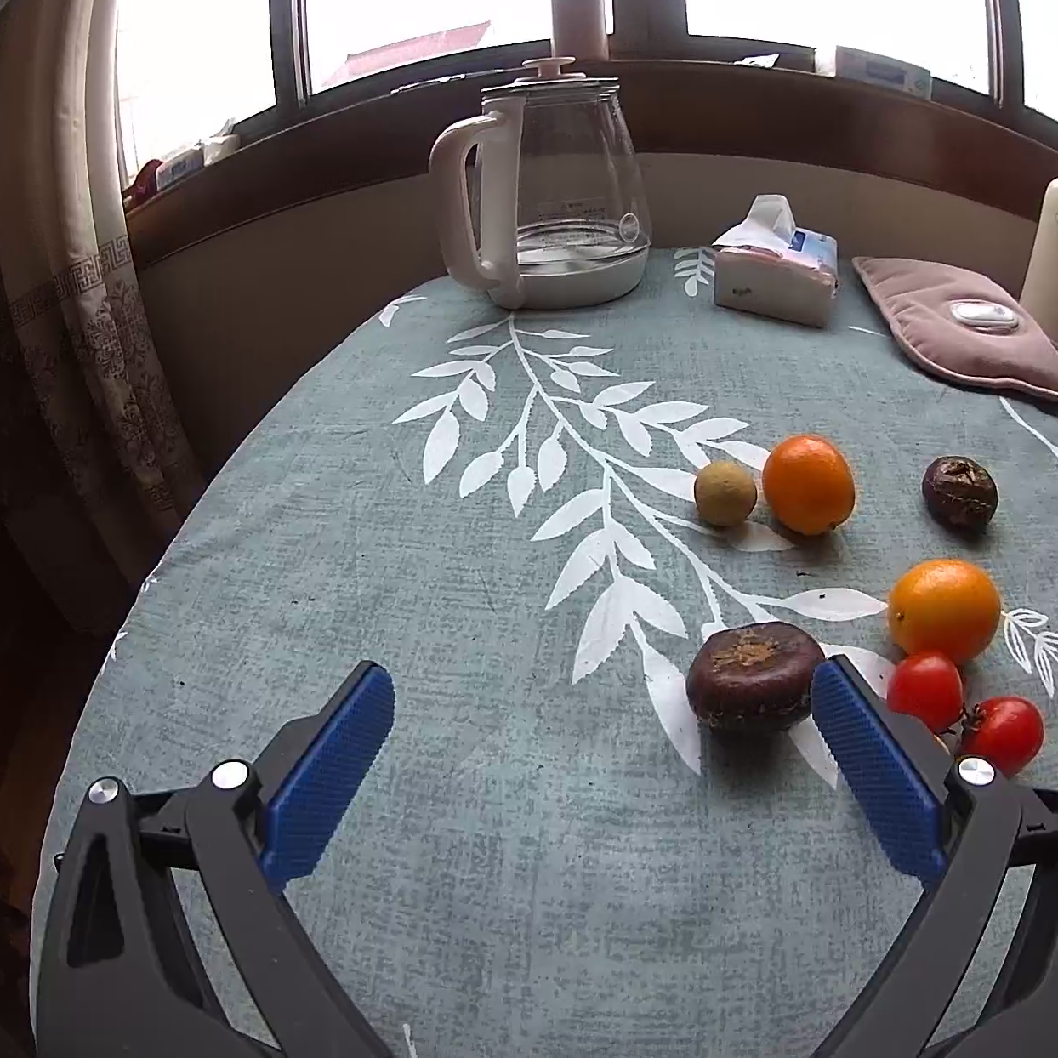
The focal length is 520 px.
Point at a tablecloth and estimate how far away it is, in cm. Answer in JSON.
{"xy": [437, 600], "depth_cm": 18.4}
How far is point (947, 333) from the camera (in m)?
0.299
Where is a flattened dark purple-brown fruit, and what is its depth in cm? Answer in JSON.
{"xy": [754, 676], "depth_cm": 12.9}
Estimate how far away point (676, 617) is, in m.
0.177
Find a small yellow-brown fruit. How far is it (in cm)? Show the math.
Position in the image: (725, 493)
Opposite edges: (725, 460), (725, 529)
Size in the image = 529 - 460 = 69 px
Physical size ~ 2.8 cm
Depth = focal length * physical size / size in the image = 520 * 2.8 / 69 = 21.1 cm
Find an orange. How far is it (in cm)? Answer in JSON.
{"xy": [943, 610], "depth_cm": 14.0}
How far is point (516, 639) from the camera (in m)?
0.173
